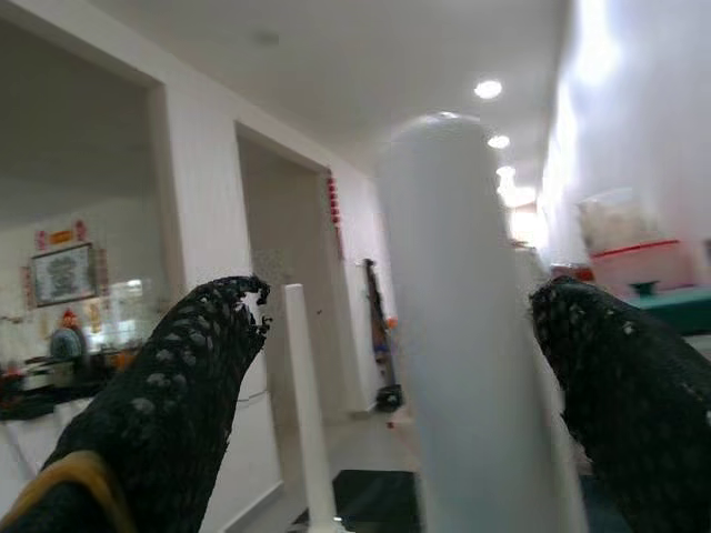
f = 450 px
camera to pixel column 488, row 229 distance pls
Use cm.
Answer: 8.5 centimeters
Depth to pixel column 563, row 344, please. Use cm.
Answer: 8.3 centimeters
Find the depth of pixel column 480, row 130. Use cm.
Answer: 9.5 centimeters
